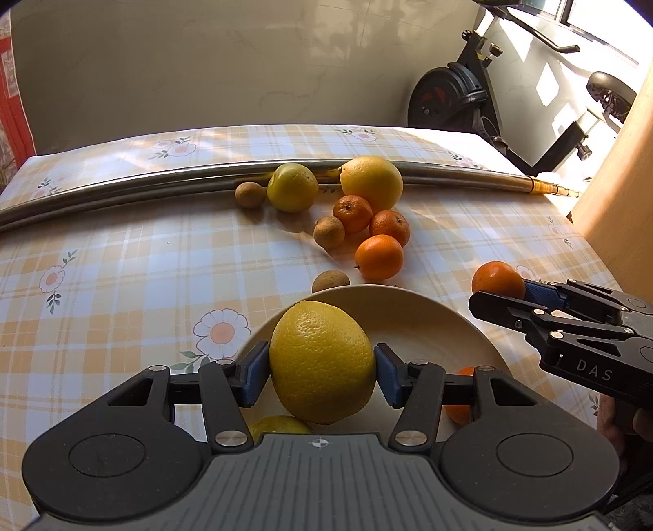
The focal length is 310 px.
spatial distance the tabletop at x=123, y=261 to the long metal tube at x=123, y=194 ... 8.2 cm
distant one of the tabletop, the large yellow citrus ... The large yellow citrus
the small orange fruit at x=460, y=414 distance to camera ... 15.6 cm
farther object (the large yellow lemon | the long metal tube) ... The long metal tube
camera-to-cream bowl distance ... 21.4 cm
